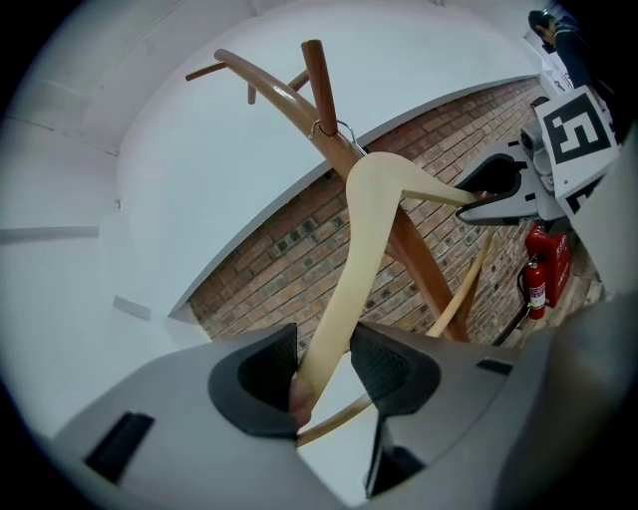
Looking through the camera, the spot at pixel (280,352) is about 3 inches away.
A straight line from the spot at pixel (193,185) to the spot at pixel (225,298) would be 21 inches long.
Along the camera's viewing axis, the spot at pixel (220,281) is 26 inches out.
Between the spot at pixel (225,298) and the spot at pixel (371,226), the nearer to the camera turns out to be the spot at pixel (371,226).
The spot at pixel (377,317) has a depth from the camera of 23 inches.
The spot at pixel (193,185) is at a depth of 19 inches.
